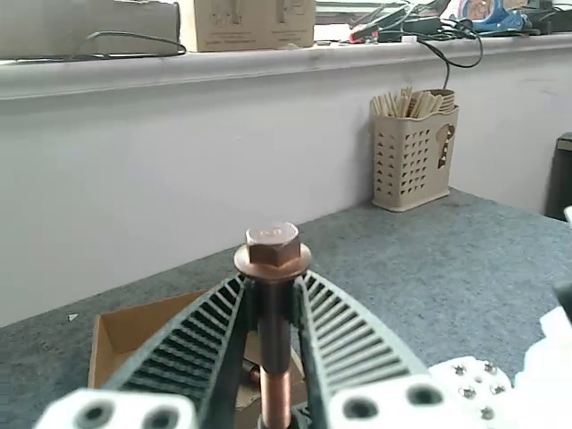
Along the camera's viewing axis, the spot at (210,335) is 97 millimeters out.
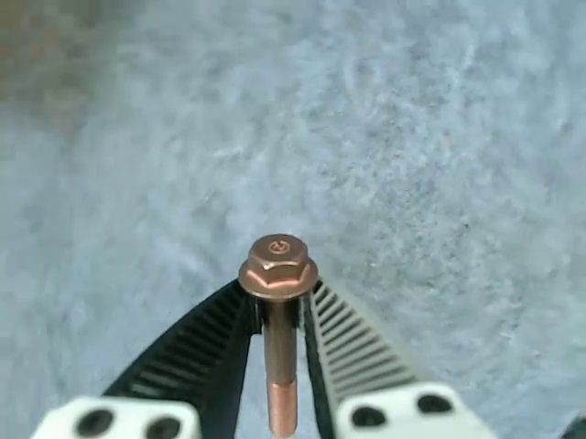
Along the camera's viewing axis, the spot at (523,82) is 121 millimeters out.
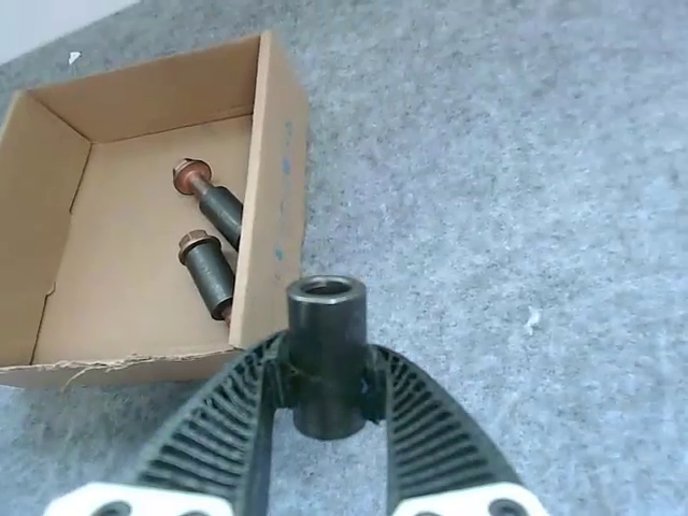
Along the camera's viewing axis, the spot at (285,146) is 227 millimeters out.
